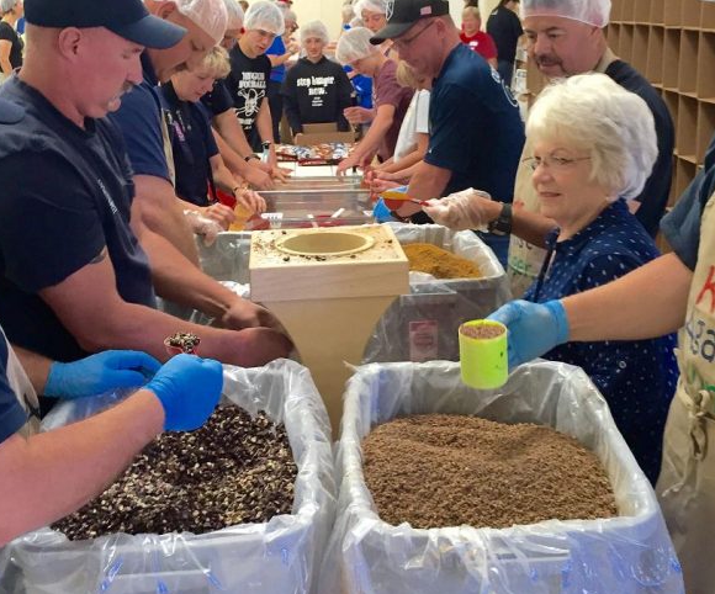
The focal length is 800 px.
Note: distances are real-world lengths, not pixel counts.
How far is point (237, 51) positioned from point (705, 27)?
2.88m

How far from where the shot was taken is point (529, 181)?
2236 millimetres

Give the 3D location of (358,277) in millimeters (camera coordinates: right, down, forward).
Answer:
(1, -36, 1508)

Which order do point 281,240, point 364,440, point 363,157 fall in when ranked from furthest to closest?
1. point 363,157
2. point 281,240
3. point 364,440

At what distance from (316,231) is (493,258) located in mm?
633

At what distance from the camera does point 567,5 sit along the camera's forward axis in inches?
91.9

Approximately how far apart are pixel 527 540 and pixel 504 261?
1676 mm

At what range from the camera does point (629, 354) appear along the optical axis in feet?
5.04

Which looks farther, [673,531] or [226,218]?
[226,218]

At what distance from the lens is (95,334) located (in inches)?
56.9

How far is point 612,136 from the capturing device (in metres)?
1.61

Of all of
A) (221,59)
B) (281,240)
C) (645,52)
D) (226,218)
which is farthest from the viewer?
(645,52)

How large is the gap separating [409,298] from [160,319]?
640mm

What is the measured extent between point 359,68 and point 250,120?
2.52ft

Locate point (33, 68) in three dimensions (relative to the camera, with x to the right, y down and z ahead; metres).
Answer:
(-0.59, -0.41, 1.43)

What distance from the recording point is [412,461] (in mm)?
1222

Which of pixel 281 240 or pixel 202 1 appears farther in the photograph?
pixel 202 1

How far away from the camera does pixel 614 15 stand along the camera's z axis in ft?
21.0

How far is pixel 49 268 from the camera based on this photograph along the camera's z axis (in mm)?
1306

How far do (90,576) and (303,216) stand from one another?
194 centimetres

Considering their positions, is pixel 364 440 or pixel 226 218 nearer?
pixel 364 440

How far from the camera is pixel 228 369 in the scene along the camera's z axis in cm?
149

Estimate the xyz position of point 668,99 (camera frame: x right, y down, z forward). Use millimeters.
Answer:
(2091, -1330, 5321)
